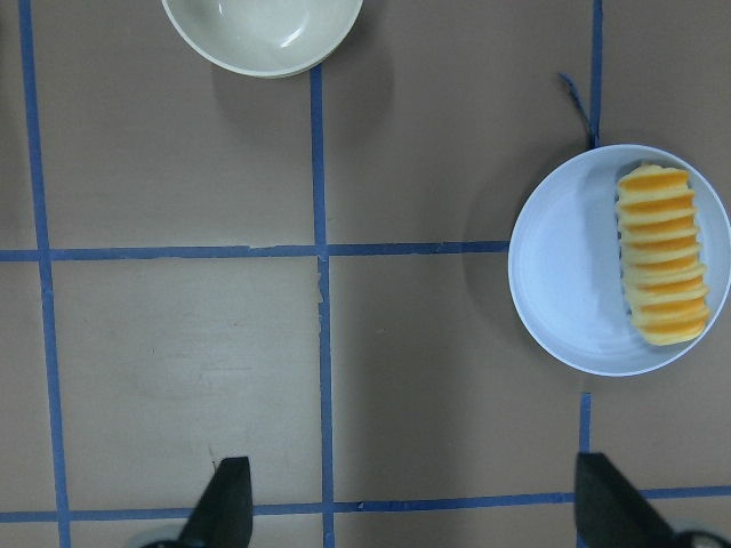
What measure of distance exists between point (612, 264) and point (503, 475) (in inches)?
8.69

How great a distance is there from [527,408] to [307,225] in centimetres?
26.3

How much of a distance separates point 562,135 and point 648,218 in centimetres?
10.2

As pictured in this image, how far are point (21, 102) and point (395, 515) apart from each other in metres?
0.492

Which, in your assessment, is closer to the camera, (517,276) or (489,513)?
(517,276)

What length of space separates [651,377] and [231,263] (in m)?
0.402

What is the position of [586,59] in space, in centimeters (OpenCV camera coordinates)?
(19.0, -18.9, 46.2)

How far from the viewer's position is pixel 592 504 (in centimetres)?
13.4

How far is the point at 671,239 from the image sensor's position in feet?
1.428

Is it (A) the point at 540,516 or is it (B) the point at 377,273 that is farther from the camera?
(A) the point at 540,516

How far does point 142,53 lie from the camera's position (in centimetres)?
44.4

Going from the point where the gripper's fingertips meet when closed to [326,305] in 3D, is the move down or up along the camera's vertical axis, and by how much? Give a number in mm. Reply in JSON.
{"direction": "up", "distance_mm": 31}

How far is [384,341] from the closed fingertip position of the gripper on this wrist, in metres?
0.319

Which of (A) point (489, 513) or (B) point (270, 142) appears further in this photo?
(A) point (489, 513)

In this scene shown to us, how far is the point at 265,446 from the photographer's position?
19.08 inches

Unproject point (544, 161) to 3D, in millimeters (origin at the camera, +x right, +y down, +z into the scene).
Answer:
(156, -102, 470)

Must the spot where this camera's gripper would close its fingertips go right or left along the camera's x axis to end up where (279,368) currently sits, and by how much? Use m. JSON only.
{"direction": "left", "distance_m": 0.093}

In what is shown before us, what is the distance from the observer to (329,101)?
455 mm

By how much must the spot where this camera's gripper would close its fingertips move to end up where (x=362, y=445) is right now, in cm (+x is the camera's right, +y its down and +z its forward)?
(-1.8, 9.9, 32.8)

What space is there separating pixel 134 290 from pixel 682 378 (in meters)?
0.509

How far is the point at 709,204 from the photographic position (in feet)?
1.500

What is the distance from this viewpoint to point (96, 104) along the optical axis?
0.447 m

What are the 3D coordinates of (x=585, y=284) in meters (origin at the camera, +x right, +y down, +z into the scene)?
(0.197, 0.008, 0.481)

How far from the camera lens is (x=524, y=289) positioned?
47.3cm

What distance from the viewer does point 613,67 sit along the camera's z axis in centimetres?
46.4
